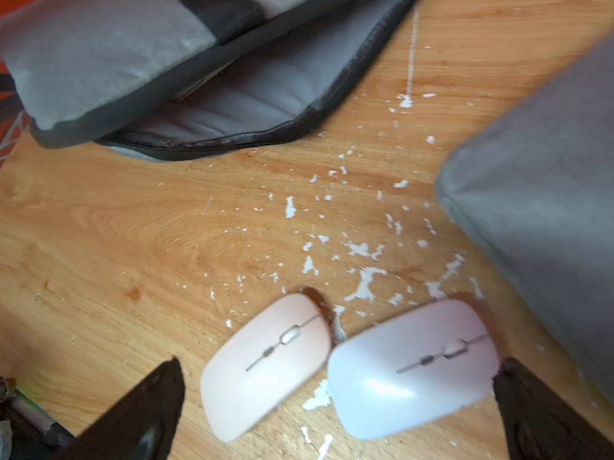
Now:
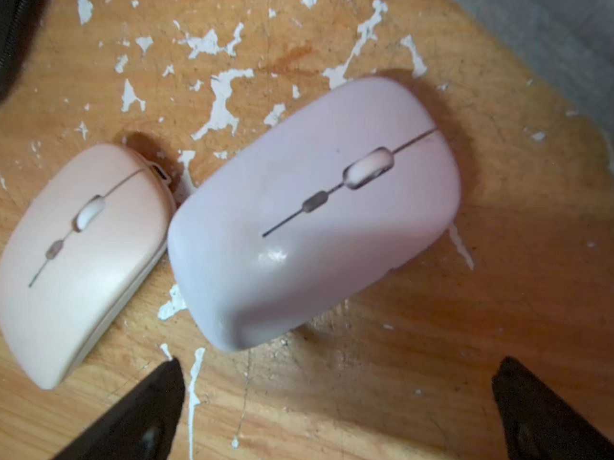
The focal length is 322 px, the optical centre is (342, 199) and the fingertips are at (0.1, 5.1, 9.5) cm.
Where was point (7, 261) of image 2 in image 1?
[227, 350]
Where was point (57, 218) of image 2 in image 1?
[269, 332]
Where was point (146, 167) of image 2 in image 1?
[320, 313]
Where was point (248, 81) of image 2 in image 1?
[382, 276]
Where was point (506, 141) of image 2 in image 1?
[524, 346]
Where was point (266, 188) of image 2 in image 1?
[401, 347]
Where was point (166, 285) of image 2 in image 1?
[312, 387]
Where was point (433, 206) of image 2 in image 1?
[486, 375]
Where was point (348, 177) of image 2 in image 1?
[444, 351]
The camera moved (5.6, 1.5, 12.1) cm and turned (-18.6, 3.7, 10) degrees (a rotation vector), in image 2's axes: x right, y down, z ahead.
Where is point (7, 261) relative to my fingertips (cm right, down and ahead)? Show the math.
Same point in image 1: (227, 350)
Lens distortion: small
Without the rotation = (227, 350) rotated by (18.6, -3.7, -10) degrees = (233, 256)
Parallax in x = 233 - 7 = 226 px
Pixels from centre = 233 - 342 = -109 px
Depth = (focal length * move right - pixels from centre * move ahead) / parallax = (322 * 5.6 - (-109) * 12.1) / 226 = (1803.2 - (-1318.9)) / 226 = 3122.1 / 226 = 13.8 cm
Right of the camera ≈ -14.4 cm
Down from the camera ≈ 2.5 cm
From the fingertips = (right, down, depth) - fingertips = (-14.4, 2.5, 13.8) - (0.1, 5.1, 9.5) = (-14.5, -2.6, 4.3) cm
Would closing now pinch that exact spot? no
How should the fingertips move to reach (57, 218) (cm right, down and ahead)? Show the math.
Same point in image 1: (269, 332)
Lens distortion: small
Without the rotation = (269, 332) rotated by (18.6, -3.7, -10) degrees = (268, 234)
Parallax in x = 268 - 57 = 211 px
Pixels from centre = 268 - 342 = -74 px
Depth = (focal length * move right - pixels from centre * move ahead) / parallax = (322 * 5.6 - (-74) * 12.1) / 211 = (1803.2 - (-895.4)) / 211 = 2698.6 / 211 = 12.8 cm
Right of the camera = (x - centre x) * depth / focal length = (57 - 342) * 12.8 / 322 = -11.3 cm
Down from the camera = (y - centre y) * depth / focal length = (218 - 199) * 12.8 / 322 = 0.8 cm
From the fingertips = (right, down, depth) - fingertips = (-11.3, 0.8, 12.8) - (0.1, 5.1, 9.5) = (-11.4, -4.3, 3.3) cm
Would closing now pinch that exact spot? no
